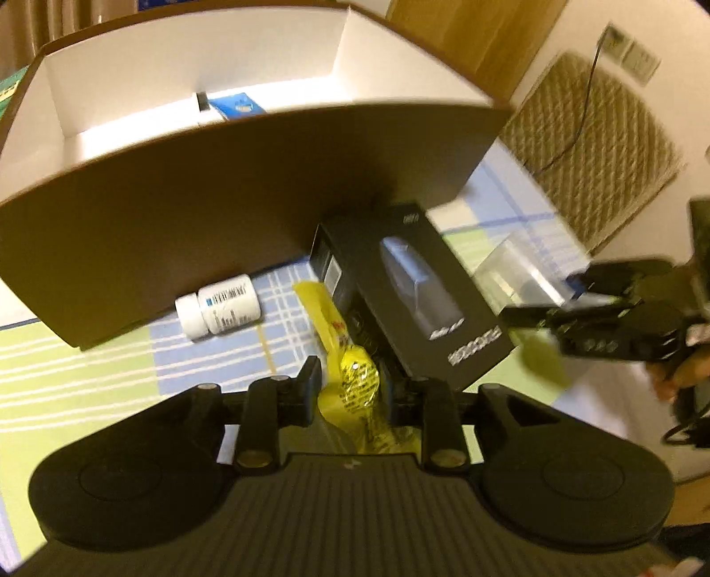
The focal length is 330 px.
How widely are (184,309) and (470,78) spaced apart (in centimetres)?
27.9

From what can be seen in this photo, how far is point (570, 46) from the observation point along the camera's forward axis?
0.553 m

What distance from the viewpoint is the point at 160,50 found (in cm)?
22.1

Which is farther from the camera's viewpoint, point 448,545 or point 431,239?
point 431,239

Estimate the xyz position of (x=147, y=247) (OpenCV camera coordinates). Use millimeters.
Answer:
(-94, -16, 130)

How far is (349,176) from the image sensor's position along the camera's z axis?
179mm

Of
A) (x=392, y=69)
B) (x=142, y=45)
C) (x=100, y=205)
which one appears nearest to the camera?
(x=100, y=205)

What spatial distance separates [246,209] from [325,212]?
0.057m

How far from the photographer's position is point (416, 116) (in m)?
0.163

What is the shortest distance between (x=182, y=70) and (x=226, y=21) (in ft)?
0.225

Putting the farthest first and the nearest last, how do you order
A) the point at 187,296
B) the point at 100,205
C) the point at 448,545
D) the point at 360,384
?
the point at 187,296, the point at 360,384, the point at 100,205, the point at 448,545

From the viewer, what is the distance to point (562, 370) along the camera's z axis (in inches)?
9.30

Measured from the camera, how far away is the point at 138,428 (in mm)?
61

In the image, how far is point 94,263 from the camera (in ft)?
0.376

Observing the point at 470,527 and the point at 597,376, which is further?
the point at 597,376

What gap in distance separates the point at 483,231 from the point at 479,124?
11.7 cm

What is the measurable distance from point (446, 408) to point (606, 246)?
82.8 cm

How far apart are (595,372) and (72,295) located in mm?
398

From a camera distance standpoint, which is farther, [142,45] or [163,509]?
[142,45]

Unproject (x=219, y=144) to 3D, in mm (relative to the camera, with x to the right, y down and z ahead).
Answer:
(-50, -53, 112)

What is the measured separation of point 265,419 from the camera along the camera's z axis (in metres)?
0.076

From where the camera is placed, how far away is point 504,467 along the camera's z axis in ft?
0.175

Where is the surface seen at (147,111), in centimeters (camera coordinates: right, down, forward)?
(-21.6, -18.2, 26.7)
